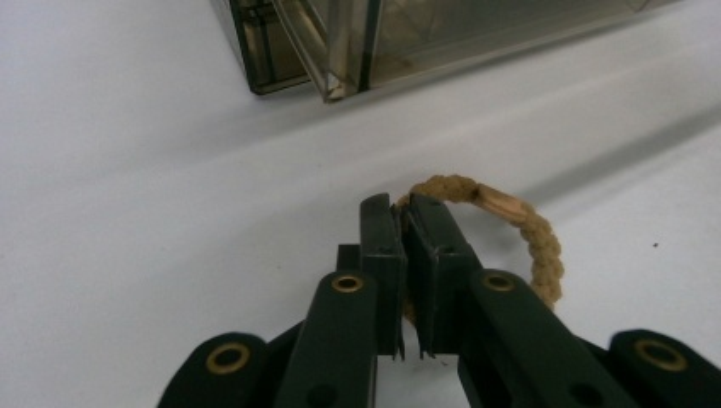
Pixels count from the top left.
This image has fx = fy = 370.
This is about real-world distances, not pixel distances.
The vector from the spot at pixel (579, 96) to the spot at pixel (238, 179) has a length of sixteen centimetres.
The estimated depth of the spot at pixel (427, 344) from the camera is eight centimetres.
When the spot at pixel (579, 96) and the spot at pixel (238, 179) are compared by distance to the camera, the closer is the spot at pixel (238, 179).
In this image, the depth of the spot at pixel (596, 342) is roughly eleven centimetres.
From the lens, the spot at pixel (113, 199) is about thirteen centimetres away.
